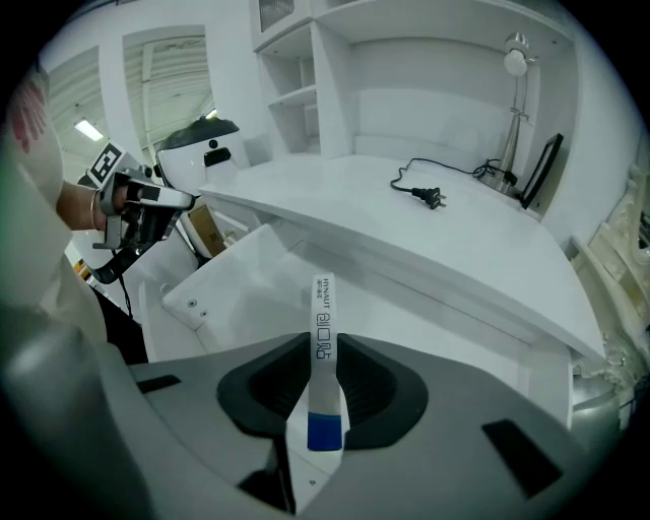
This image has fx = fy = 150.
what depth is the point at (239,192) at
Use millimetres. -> Somewhere near 300 millimetres.
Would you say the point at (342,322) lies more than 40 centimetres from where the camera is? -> no
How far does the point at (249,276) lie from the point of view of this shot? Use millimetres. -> 268 millimetres from the camera.
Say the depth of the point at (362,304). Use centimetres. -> Close to 23.4 centimetres.
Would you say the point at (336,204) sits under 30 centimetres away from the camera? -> yes
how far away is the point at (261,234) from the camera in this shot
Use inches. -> Close to 10.4 inches.
